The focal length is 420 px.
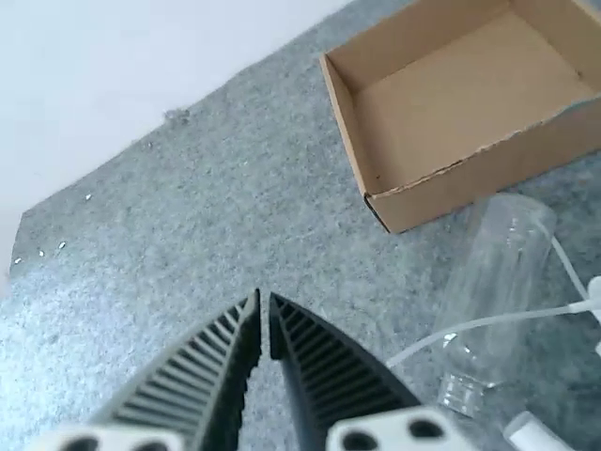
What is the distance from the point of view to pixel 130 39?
0.552 m

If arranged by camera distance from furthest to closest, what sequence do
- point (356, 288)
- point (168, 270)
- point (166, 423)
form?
1. point (168, 270)
2. point (356, 288)
3. point (166, 423)

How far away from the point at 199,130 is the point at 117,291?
8.96 inches

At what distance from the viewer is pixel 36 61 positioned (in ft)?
1.780

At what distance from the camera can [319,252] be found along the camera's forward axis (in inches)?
14.62

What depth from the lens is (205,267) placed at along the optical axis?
43.8cm

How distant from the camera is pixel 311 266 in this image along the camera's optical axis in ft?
1.210

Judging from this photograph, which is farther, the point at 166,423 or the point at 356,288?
the point at 356,288

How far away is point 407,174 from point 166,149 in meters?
0.343

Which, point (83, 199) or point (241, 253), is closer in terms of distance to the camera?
point (241, 253)

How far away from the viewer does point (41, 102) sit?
59.1 centimetres

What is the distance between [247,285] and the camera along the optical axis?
1.299 ft

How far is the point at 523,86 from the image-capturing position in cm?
34.8

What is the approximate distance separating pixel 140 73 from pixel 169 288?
0.324 meters

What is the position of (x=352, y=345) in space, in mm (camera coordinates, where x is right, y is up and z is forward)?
(13, -28, 101)

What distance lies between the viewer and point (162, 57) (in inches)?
22.79

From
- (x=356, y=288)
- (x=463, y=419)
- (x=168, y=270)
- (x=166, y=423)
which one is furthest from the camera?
(x=168, y=270)

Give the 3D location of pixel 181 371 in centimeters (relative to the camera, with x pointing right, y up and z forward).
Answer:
(-2.5, -3.1, 9.2)

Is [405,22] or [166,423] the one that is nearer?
[166,423]

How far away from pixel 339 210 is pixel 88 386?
32.0 cm

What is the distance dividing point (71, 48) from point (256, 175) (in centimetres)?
31.0

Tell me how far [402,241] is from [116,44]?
46.2 centimetres

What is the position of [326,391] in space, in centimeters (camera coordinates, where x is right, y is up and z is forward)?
(0.5, -3.3, 8.7)
